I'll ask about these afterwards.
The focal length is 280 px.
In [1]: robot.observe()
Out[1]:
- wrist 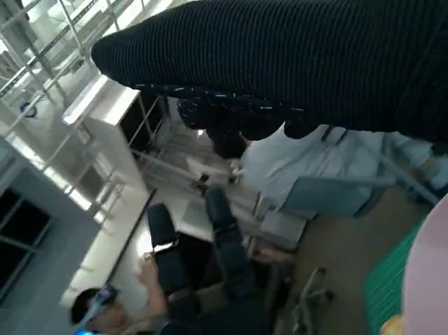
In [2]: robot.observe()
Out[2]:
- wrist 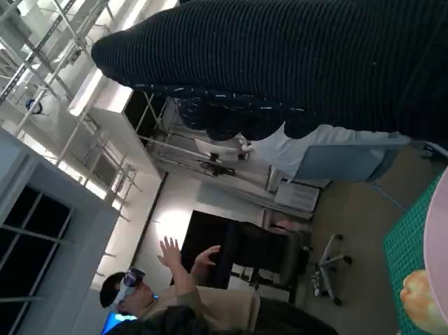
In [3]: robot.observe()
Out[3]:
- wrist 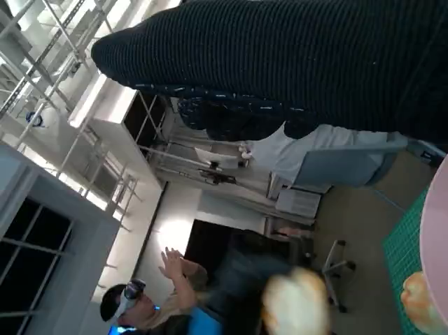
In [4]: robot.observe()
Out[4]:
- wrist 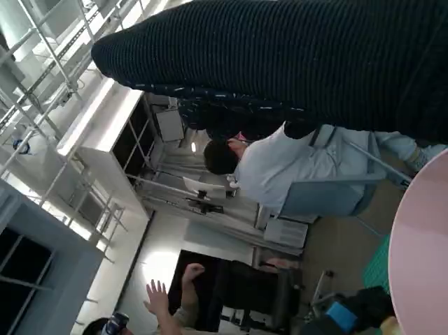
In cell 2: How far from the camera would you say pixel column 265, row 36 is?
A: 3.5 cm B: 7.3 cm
B
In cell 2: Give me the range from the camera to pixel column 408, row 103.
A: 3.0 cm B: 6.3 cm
B
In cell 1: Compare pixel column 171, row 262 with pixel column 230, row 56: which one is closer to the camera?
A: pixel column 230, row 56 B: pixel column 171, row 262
A
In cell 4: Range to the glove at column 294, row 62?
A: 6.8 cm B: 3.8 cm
A
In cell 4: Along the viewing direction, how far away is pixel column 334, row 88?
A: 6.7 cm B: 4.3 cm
A
